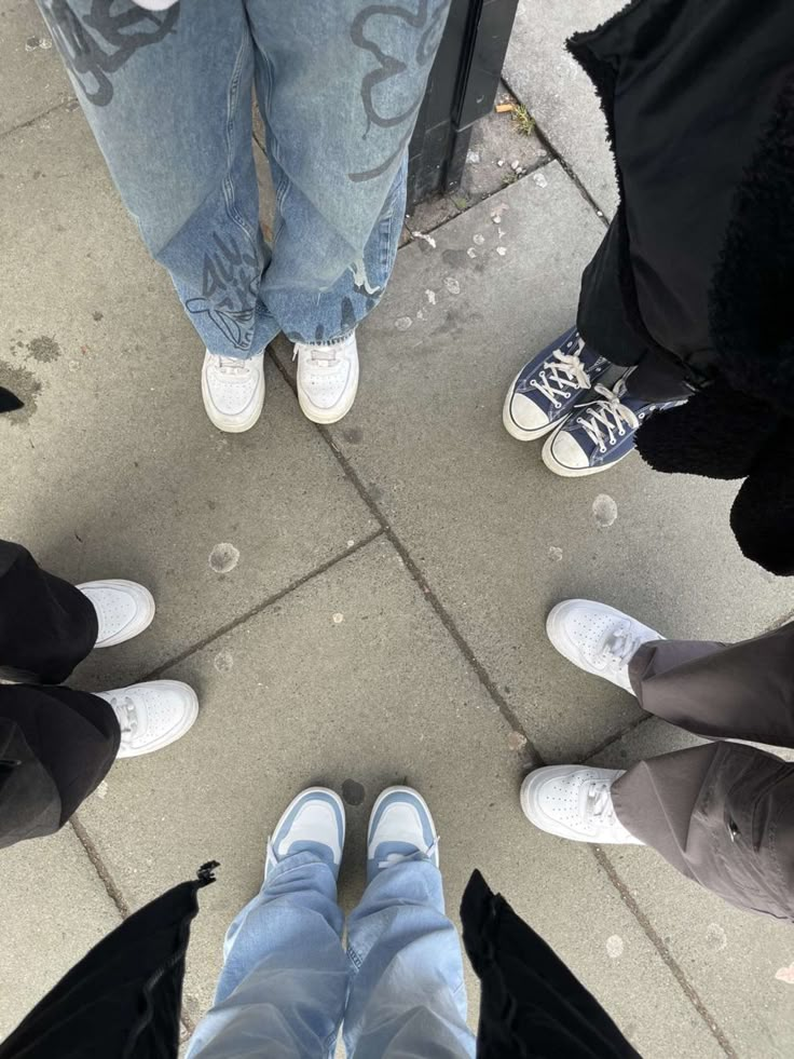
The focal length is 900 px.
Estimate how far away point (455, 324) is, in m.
1.726
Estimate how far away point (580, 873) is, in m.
1.580
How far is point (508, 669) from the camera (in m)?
1.630
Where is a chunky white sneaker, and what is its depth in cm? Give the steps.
Pixel: (574, 804)
Edges: (522, 783), (644, 843)
Size in pixels = √((644 - 522)² + (843 - 783)²) = 136 px
Actual size ≈ 23.0 cm
Depth = focal length × actual size / size in pixels = 900 × 23.0 / 136 = 152.2 cm
